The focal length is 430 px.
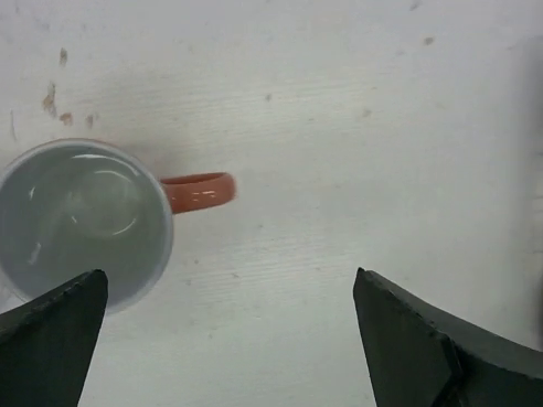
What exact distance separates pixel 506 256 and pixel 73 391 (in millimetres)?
363

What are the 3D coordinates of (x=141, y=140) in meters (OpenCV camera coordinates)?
(-0.088, -0.042, 0.288)

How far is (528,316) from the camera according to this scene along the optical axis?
0.389 meters

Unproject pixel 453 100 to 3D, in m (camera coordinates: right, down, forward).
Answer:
(0.140, -0.079, 0.341)

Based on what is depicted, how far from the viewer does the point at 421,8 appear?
0.324m

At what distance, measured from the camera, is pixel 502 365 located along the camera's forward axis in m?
0.064

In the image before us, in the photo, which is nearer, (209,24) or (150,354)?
(209,24)

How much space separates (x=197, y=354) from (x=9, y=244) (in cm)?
17.3

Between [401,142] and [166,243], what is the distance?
0.210 metres

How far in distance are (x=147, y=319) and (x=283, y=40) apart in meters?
0.220

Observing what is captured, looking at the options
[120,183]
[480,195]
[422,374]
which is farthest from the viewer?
[480,195]

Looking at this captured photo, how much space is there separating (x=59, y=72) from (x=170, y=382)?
0.759ft

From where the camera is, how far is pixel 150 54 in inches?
11.11

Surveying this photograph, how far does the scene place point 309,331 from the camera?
0.338 m

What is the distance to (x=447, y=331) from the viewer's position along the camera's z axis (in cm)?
8.6

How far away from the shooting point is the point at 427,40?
329 mm

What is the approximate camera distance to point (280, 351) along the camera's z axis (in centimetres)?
33.4

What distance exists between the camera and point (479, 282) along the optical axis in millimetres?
371

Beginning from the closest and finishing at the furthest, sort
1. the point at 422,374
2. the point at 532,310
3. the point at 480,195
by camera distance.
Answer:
the point at 422,374, the point at 480,195, the point at 532,310

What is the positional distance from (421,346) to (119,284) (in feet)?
0.542

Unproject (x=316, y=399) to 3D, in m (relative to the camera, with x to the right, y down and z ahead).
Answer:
(0.037, 0.162, 0.349)

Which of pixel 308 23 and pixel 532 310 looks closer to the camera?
pixel 308 23
